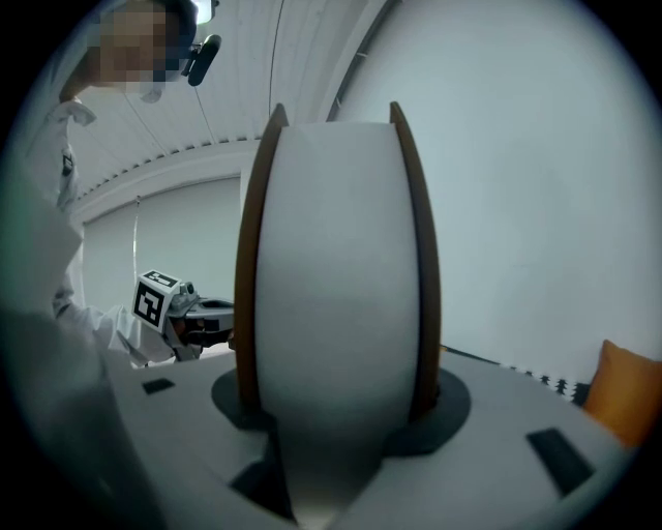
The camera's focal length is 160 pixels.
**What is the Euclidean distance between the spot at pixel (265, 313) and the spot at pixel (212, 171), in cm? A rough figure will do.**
approx. 273 cm

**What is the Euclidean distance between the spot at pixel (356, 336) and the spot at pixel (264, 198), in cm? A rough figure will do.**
approx. 7 cm

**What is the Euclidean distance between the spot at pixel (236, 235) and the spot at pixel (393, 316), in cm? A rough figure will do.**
approx. 219 cm

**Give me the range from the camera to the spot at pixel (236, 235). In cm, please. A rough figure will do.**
approx. 180 cm

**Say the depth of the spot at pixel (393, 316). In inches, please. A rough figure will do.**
approx. 2 in

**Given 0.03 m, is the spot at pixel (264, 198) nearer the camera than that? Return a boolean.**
false

